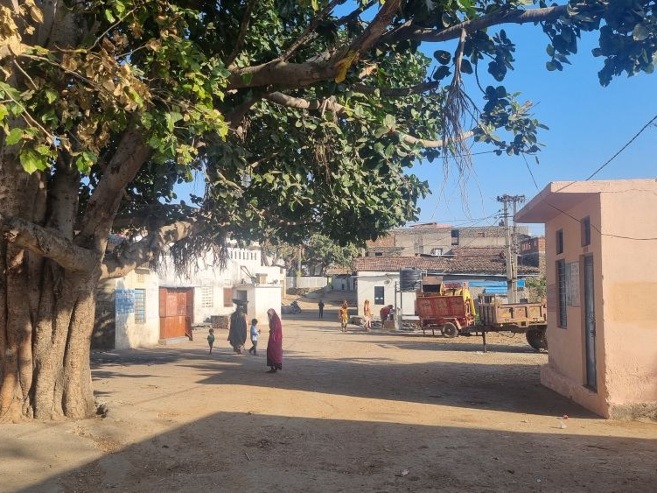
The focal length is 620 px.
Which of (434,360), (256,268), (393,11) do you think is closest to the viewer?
(393,11)

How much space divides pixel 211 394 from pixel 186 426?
9.16 feet

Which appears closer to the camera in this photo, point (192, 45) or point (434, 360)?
point (192, 45)

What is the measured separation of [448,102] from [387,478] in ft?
12.7

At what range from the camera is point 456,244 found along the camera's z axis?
61788 mm

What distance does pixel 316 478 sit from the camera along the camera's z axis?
6.25 meters

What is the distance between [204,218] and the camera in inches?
477

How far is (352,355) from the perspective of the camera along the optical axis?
20285 mm

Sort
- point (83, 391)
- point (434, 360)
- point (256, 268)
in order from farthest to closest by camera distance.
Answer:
point (256, 268) → point (434, 360) → point (83, 391)

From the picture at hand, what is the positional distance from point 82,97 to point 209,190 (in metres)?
4.55

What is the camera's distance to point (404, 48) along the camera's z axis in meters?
7.89

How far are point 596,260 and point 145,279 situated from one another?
17183 mm

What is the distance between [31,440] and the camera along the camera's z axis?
281 inches

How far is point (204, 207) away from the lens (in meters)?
12.3

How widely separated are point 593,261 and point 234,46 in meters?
6.30

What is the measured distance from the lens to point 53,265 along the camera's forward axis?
8.18m

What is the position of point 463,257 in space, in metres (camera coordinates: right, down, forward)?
(9.73, 0.76, 45.50)

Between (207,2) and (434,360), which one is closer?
(207,2)

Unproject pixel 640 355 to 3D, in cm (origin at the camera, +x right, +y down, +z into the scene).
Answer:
(450, 157, 920)

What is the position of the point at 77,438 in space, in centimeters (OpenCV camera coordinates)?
(-307, 235, 740)

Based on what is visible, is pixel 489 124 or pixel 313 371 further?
pixel 313 371

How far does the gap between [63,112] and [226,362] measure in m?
11.9

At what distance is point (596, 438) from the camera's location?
8.13m
